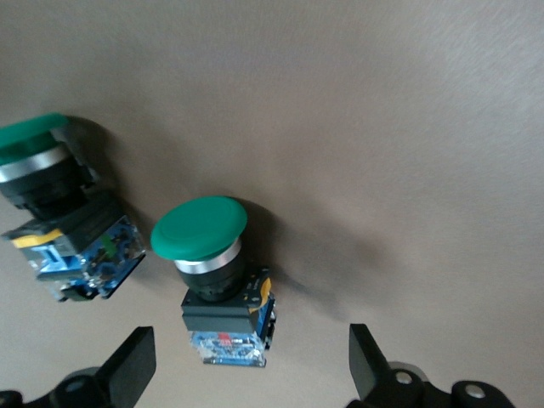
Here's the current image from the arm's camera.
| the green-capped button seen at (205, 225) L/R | left |
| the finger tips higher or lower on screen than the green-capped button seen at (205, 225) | lower |
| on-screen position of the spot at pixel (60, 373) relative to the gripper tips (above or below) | below |
